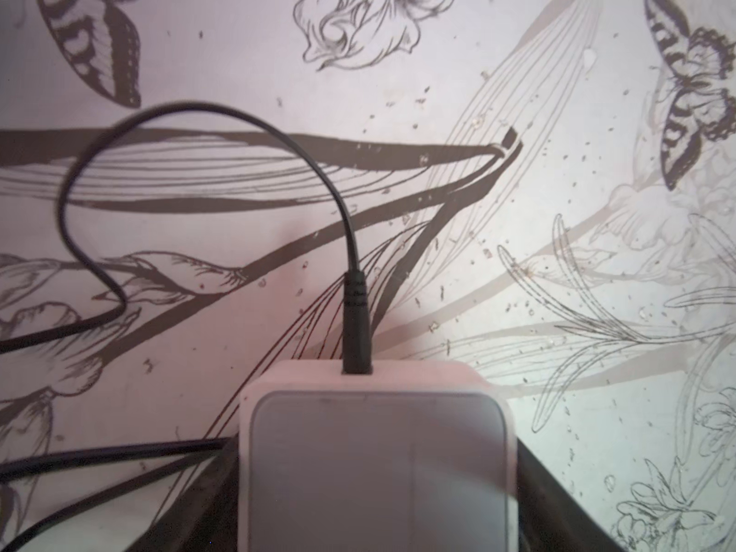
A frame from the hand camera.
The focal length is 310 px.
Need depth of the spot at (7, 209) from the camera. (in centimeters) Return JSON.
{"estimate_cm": 10.0}
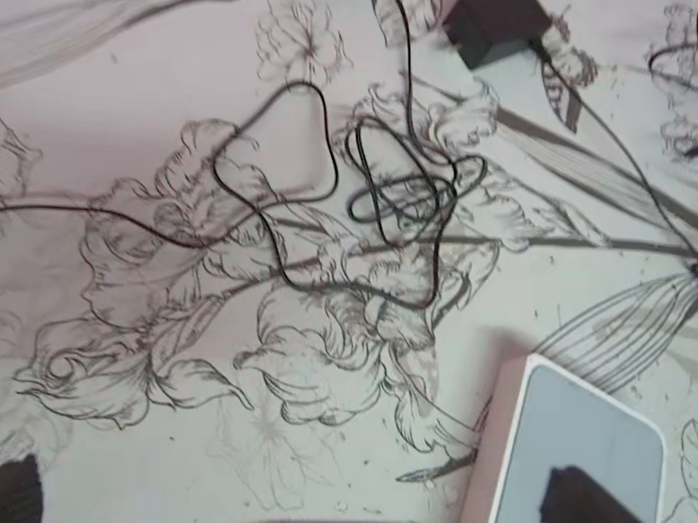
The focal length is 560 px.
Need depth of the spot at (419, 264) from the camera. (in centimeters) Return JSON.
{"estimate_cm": 28.2}
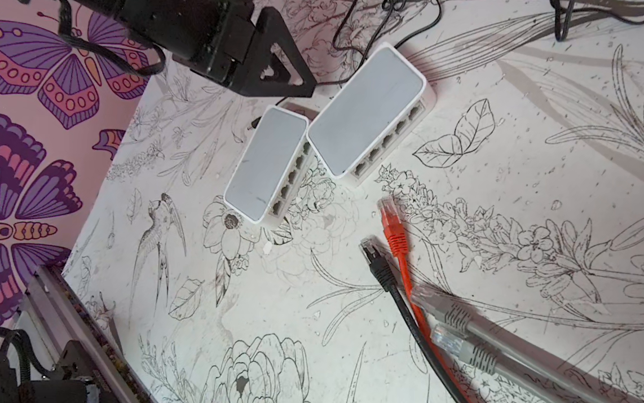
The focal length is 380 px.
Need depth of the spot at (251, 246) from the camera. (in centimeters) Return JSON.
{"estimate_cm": 38.2}
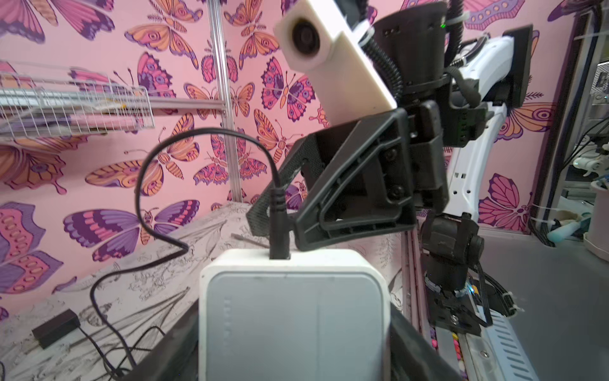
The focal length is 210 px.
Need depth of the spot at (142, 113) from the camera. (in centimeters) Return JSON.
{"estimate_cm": 47.7}
